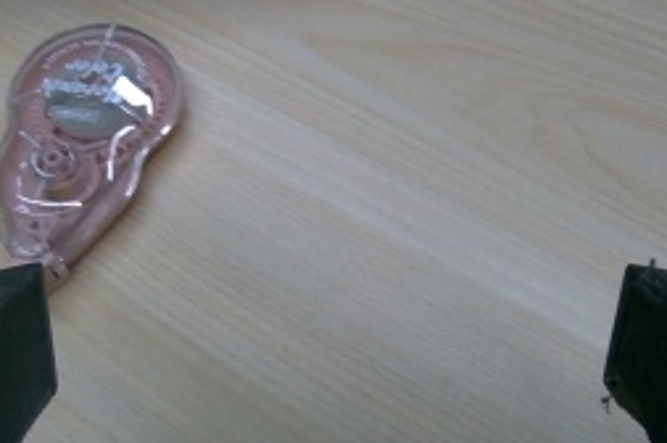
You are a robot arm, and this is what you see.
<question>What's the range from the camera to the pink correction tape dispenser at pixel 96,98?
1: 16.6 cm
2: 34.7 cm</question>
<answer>1</answer>
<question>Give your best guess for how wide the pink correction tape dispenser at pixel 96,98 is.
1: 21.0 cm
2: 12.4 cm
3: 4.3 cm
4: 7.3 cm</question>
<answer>3</answer>
